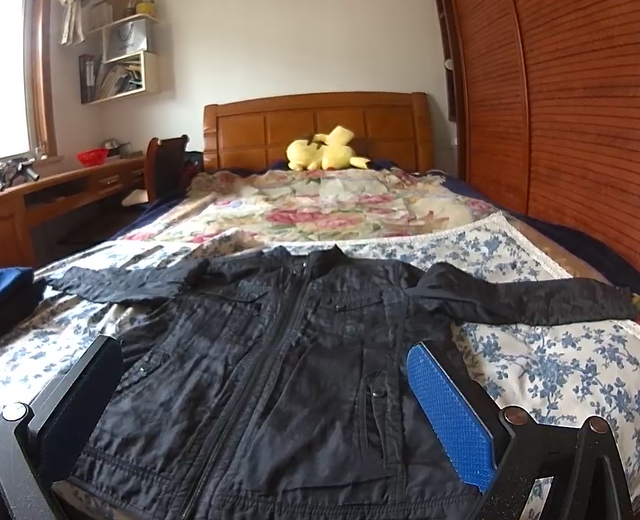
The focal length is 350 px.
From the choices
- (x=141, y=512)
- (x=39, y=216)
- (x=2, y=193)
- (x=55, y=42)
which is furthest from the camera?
(x=55, y=42)

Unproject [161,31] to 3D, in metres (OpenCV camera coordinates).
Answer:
(-1.049, -1.609, 1.834)

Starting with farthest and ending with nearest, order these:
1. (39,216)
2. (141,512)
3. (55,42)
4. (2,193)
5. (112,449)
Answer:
(55,42)
(39,216)
(2,193)
(112,449)
(141,512)

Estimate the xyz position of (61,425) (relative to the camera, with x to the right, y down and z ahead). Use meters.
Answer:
(-0.060, 0.042, 0.059)

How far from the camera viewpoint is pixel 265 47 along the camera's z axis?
75.18 inches

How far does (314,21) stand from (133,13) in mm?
1252

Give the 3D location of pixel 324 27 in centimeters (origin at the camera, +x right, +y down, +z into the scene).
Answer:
(8.6, -147.6, 185.5)

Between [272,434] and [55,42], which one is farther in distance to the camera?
[55,42]

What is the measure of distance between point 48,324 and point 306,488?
0.59m

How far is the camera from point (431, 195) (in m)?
1.34

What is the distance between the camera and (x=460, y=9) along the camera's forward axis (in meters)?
1.34

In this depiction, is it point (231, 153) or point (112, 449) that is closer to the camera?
point (112, 449)

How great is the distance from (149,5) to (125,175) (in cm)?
123.4

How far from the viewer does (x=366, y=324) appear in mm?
539

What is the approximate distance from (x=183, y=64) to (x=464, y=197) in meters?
1.98

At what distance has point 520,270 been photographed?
2.153ft

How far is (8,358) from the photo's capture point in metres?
0.38

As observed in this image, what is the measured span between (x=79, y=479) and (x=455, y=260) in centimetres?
79.7

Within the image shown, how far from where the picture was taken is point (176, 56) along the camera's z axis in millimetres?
1916

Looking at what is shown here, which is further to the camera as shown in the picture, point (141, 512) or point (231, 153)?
point (231, 153)

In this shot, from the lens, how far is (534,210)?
1054 millimetres

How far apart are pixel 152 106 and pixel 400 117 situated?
1698mm

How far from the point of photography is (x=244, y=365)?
436 mm
